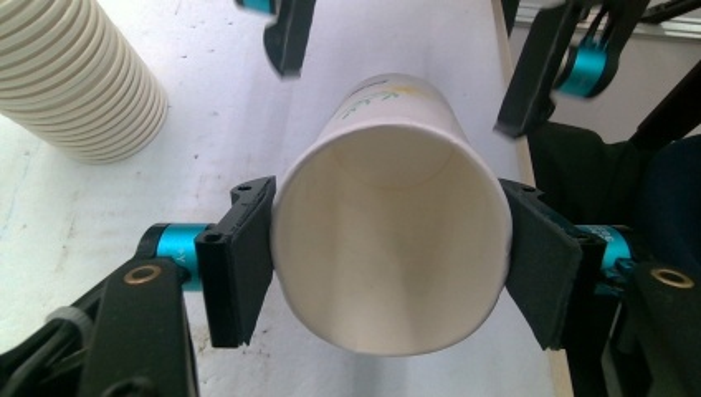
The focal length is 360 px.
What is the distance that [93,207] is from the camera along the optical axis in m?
0.210

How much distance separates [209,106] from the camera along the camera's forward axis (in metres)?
0.237

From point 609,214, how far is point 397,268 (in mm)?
274

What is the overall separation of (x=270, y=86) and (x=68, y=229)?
14.8cm

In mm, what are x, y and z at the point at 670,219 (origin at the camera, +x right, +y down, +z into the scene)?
(238, 15, 265)

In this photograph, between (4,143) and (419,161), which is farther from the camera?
(4,143)

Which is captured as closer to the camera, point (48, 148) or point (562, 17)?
point (562, 17)

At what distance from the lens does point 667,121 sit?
1.182ft

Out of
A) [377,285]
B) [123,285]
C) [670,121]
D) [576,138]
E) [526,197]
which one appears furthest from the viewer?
[670,121]

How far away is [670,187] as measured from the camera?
10.81 inches

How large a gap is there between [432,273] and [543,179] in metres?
0.247

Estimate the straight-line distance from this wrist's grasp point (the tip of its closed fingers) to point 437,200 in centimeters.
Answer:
3.4

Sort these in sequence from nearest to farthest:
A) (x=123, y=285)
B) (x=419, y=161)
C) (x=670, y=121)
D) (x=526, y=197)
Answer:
1. (x=123, y=285)
2. (x=526, y=197)
3. (x=419, y=161)
4. (x=670, y=121)

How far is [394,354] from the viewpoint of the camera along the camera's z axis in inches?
3.50

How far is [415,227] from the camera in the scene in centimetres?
13.5

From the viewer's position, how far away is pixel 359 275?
11.5cm

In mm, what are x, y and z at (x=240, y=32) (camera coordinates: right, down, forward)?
(-81, -122, 263)

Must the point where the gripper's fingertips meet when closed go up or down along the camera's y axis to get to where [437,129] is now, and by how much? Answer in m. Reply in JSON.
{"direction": "up", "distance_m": 0.022}

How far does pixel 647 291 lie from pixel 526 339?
0.134 meters

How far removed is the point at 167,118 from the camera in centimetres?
23.4

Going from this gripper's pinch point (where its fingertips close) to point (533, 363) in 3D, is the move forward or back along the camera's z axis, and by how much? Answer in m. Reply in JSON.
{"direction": "forward", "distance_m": 0.063}

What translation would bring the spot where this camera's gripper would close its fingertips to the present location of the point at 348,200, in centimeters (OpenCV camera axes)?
(-1.1, -0.6, 3.1)

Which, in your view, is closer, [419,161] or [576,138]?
[419,161]

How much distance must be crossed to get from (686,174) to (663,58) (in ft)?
2.983

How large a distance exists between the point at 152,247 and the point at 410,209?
0.094 meters

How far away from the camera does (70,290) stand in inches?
7.55

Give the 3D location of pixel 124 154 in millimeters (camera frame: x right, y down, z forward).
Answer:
(-139, -27, 220)
